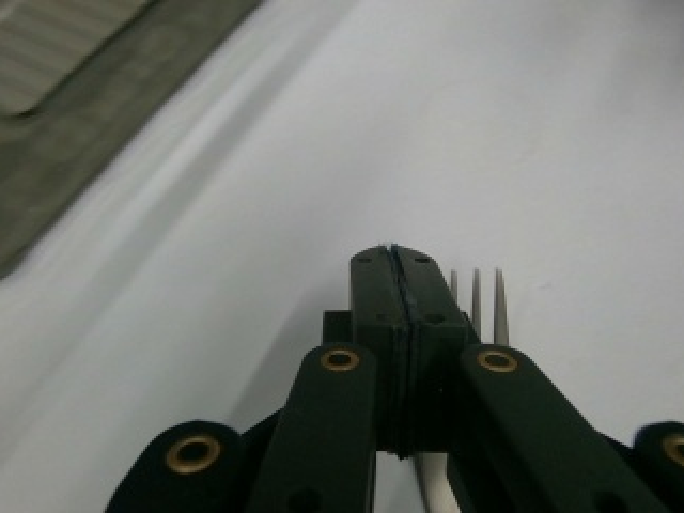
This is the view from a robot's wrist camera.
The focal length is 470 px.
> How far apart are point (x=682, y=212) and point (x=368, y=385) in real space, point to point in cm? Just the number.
13.1
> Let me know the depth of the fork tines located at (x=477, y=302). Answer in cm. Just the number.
12.8
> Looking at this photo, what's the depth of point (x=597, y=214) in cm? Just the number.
14.1
